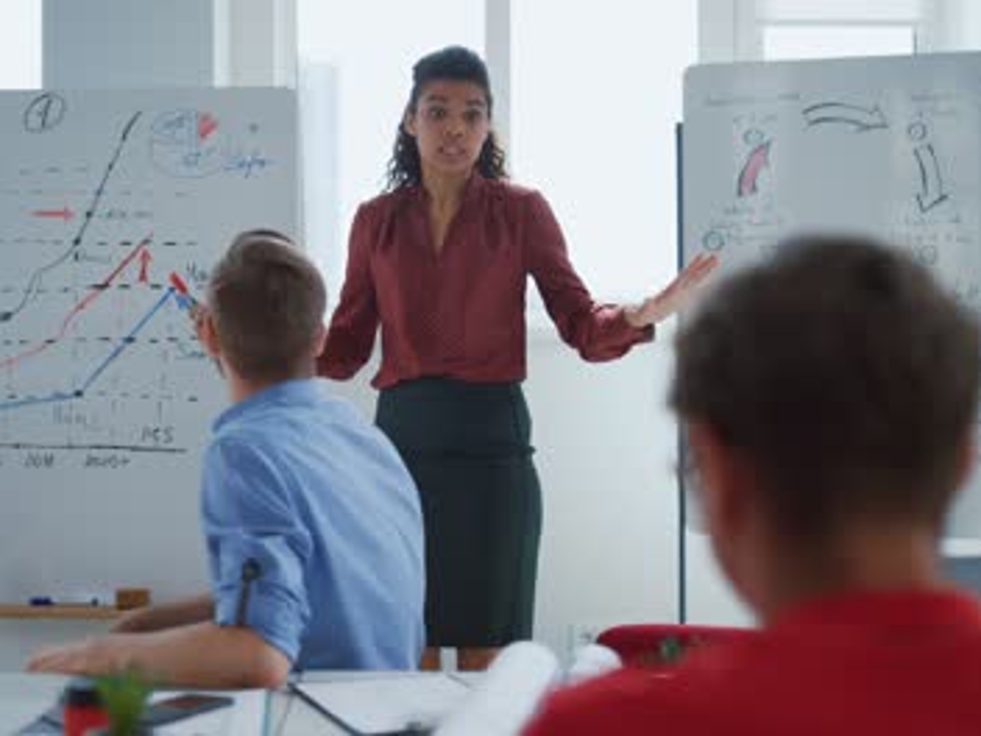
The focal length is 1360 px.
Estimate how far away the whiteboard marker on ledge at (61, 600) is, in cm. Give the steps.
Opposite edges: (28, 600), (102, 600)
Actual span ≈ 17.8 cm
Apparent span = 102 - 28 = 74 px
Depth = focal length × actual span / apparent span = 1360 × 17.8 / 74 = 327.1 cm
